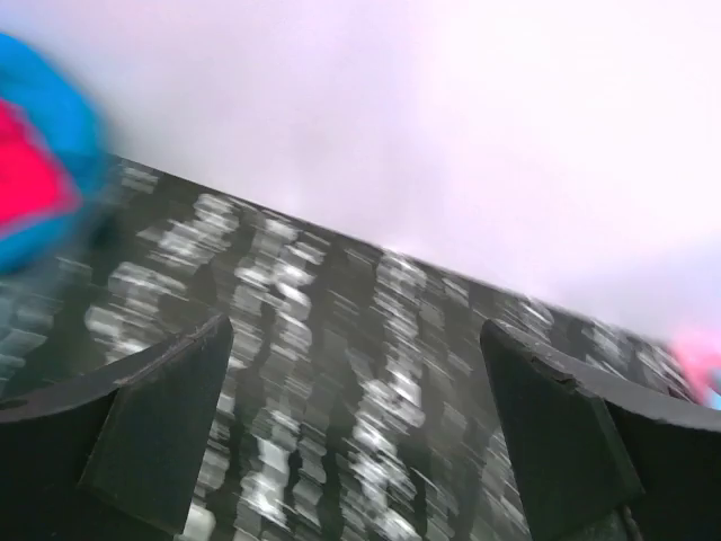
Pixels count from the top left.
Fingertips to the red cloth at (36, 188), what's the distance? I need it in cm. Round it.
38 cm.

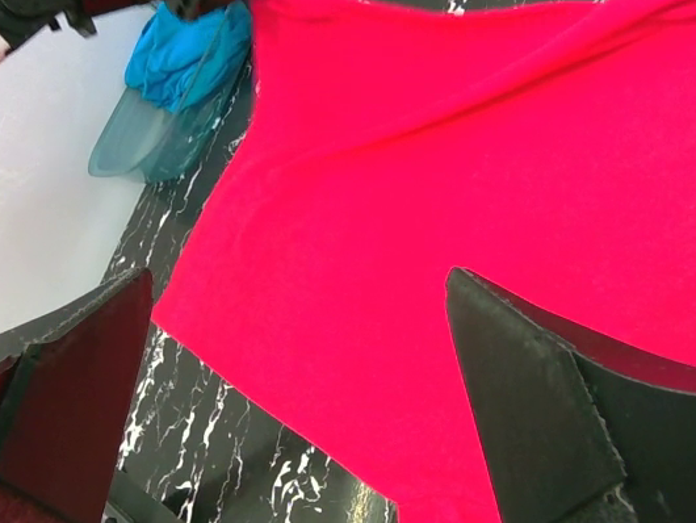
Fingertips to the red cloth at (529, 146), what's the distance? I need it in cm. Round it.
30 cm.

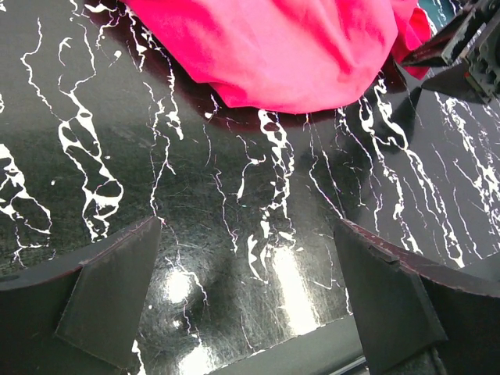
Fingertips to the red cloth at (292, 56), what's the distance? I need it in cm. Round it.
21 cm.

